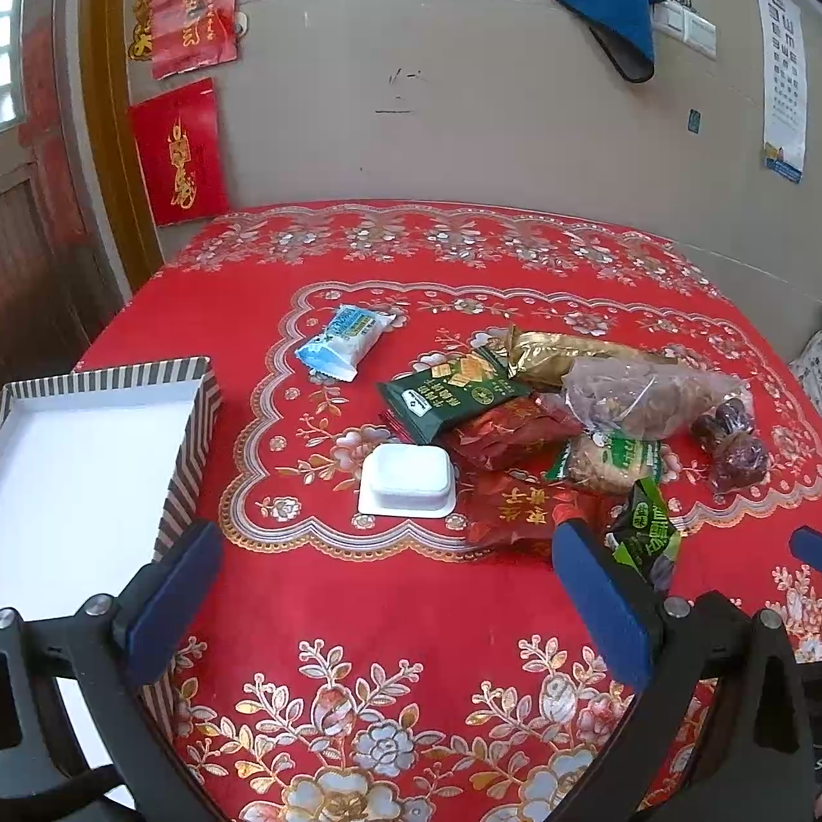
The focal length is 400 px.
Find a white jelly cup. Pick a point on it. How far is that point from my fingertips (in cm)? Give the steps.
Where the fingertips would meet: at (385, 514), depth ≈ 13.1 cm
White jelly cup: at (407, 477), depth ≈ 20.3 cm
Ahead = object depth − fingertip depth = 20.3 − 13.1 = 7.2 cm
Right of the fingertips ≈ 1.1 cm
Down from the fingertips ≈ 0.0 cm
Distance = √(ahead² + right² + down²) = √(7.2² + 1.1² + 0.0²) = 7.3 cm
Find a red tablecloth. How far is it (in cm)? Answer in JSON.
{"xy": [378, 604], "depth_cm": 17.1}
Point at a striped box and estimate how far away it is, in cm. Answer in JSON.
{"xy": [191, 440], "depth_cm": 20.1}
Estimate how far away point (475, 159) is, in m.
0.54
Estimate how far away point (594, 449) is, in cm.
20.8
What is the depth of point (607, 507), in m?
0.20
